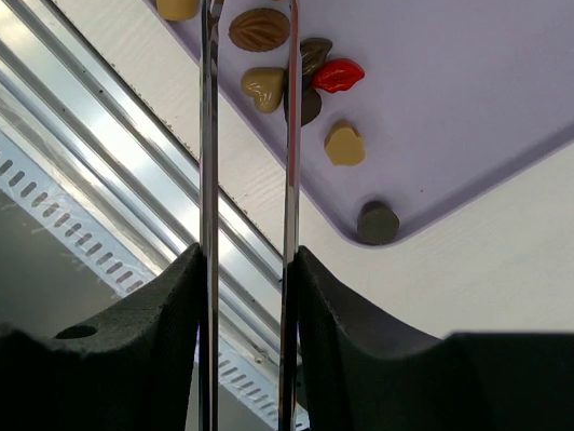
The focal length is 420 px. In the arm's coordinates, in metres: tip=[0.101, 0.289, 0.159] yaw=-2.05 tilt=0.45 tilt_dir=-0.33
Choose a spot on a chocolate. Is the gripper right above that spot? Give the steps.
Chocolate: pixel (260, 29)
Spot straight below the gripper: (267, 139)
Gap right in the picture ≈ -0.005 m
Gap up in the picture ≈ 0.067 m
Picture right, in the arm's axes = (cos(yaw), sin(yaw)) = (cos(-2.05), sin(-2.05)) = (-0.461, -0.887)
Picture up, in the arm's axes = (-sin(yaw), cos(yaw)) = (0.887, -0.461)
Move = gap right * picture right + gap up * picture up = -0.005 * (-0.461, -0.887) + 0.067 * (0.887, -0.461) = (0.062, -0.026) m
Goal = tip + move = (0.101, 0.289) + (0.062, -0.026) = (0.163, 0.263) m
Length of the move = sqrt(0.062^2 + (-0.026)^2) = 0.067 m
Lined up (within 0.02 m)? 0.067 >= 0.02, so no
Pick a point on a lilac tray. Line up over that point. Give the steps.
Lilac tray: pixel (474, 37)
Spot straight below the gripper: (267, 139)
Gap right in the picture ≈ 0.119 m
Gap up in the picture ≈ 0.065 m
Picture right, in the arm's axes = (cos(yaw), sin(yaw)) = (cos(-2.05), sin(-2.05)) = (-0.461, -0.887)
Picture up, in the arm's axes = (-sin(yaw), cos(yaw)) = (0.887, -0.461)
Move = gap right * picture right + gap up * picture up = 0.119 * (-0.461, -0.887) + 0.065 * (0.887, -0.461) = (0.003, -0.136) m
Goal = tip + move = (0.101, 0.289) + (0.003, -0.136) = (0.104, 0.153) m
Length of the move = sqrt(0.003^2 + (-0.136)^2) = 0.136 m
Lined up before the move (within 0.02 m)? 0.136 >= 0.02, so no
